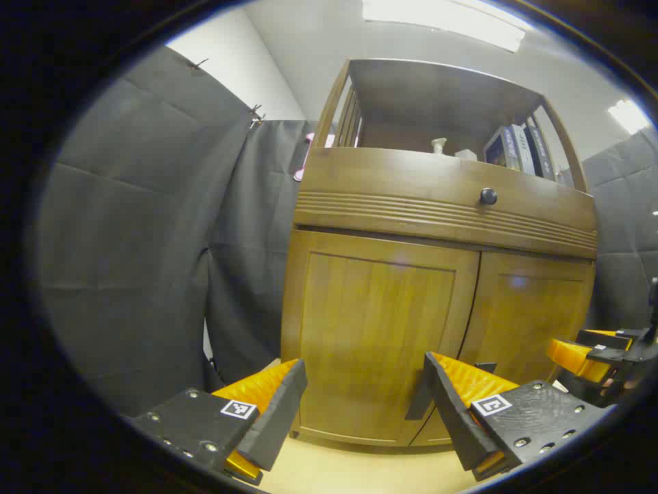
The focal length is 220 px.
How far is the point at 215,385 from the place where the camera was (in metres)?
0.837

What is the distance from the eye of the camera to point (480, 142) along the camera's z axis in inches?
25.11

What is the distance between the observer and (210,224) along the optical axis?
915mm

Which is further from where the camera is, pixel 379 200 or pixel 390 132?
pixel 390 132

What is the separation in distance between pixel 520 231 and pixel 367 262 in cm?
29.8

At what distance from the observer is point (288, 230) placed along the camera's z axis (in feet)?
3.216

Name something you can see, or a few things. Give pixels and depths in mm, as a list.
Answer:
- shoe cabinet [443, 206]: 330 mm

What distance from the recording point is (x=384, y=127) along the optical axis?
75.3cm

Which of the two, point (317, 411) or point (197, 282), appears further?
point (197, 282)

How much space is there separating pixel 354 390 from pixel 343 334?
0.140m

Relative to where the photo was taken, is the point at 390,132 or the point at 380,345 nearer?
the point at 380,345

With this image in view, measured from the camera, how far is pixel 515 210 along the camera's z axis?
295 millimetres

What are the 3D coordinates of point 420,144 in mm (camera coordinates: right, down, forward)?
(345, -464, 722)

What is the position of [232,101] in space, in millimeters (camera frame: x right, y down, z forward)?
(-565, -883, 857)

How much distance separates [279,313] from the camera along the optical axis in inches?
36.62

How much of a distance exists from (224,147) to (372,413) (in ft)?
4.183

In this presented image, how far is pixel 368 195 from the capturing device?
0.359m

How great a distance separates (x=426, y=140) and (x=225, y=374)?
1617 mm
